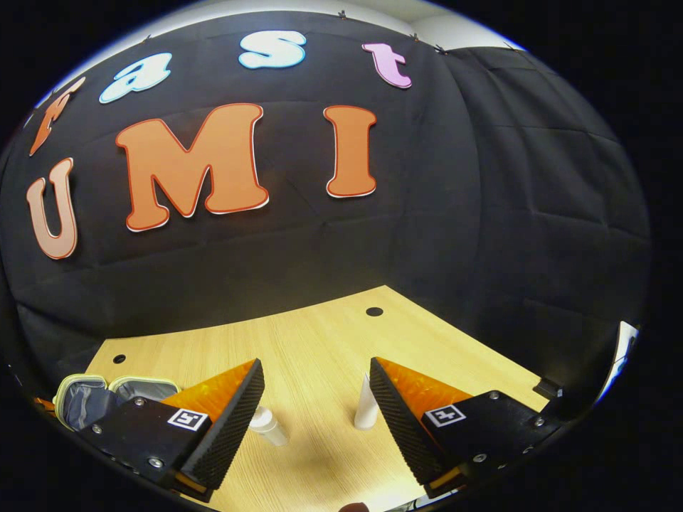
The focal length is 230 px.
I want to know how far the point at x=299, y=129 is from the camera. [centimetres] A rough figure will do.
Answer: roughly 46 cm
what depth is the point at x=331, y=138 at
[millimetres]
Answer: roughly 507 mm
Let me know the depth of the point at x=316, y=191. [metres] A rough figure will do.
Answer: roughly 0.55 m
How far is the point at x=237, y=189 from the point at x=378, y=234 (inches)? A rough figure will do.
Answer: roughly 17 in
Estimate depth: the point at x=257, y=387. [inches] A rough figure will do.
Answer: roughly 4 in
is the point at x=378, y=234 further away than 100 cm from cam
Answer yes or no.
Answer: no
